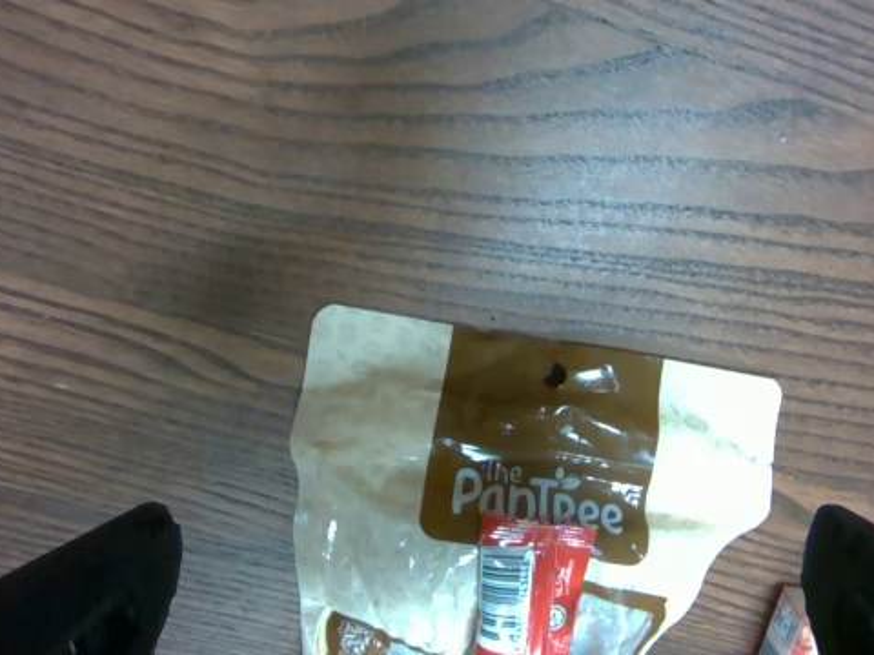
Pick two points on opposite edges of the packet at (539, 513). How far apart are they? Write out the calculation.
Actual size: about 13.8 cm
Edges: (299, 476), (725, 542)
Size in the image = sqrt((725 - 299)^2 + (542 - 476)^2) = 431 px
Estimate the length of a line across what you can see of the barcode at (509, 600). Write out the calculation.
Actual size: about 1.4 cm
Edges: (482, 600), (529, 601)
Size in the image = sqrt((529 - 482)^2 + (601 - 600)^2) = 47 px
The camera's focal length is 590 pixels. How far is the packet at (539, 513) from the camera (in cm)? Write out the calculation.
Depth = focal length * actual size / size in the image = 590 * 13.8 / 431 = 18.9 cm
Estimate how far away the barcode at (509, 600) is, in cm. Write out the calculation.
Depth = focal length * actual size / size in the image = 590 * 1.4 / 47 = 17.6 cm
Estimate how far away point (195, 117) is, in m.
0.17
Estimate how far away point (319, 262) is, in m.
0.18
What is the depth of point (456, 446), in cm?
17.9
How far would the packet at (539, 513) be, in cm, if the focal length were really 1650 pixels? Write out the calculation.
Depth = focal length * actual size / size in the image = 1650 * 13.8 / 431 = 52.8 cm
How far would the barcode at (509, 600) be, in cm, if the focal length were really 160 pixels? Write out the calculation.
Depth = focal length * actual size / size in the image = 160 * 1.4 / 47 = 4.8 cm
